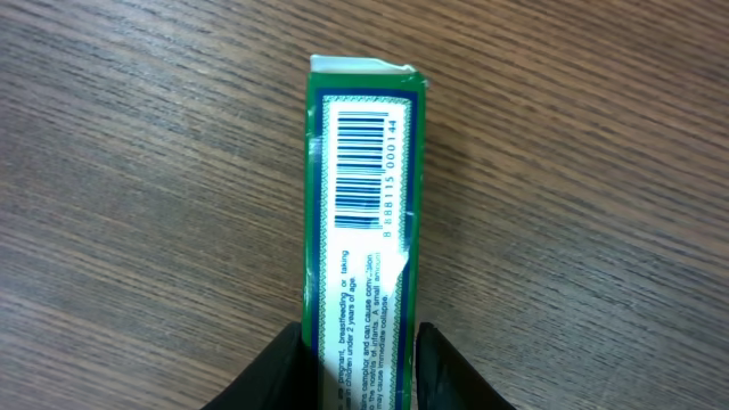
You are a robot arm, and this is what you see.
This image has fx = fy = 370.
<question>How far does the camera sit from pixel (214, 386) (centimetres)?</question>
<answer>11.6</answer>
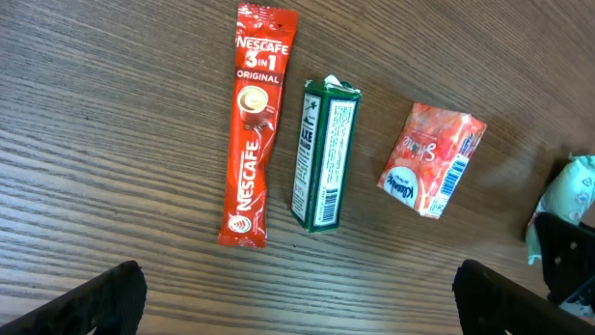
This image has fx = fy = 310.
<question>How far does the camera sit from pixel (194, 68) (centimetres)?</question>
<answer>18.4</answer>
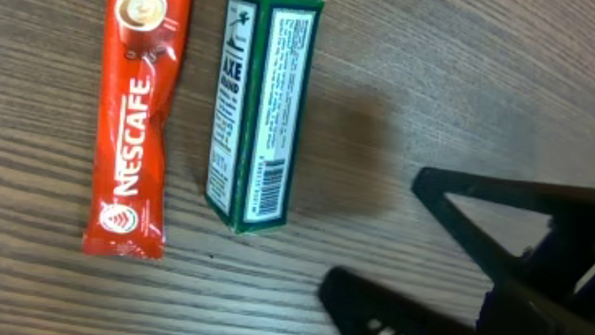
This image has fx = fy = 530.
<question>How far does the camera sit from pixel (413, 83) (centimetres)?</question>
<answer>26.9</answer>
